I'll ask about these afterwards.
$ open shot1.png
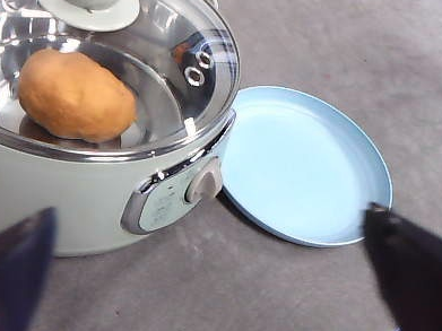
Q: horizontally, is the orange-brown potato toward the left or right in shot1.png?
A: left
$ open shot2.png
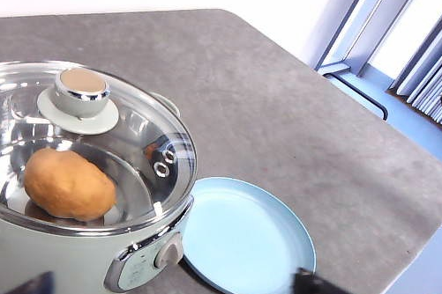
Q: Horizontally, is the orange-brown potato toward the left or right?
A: left
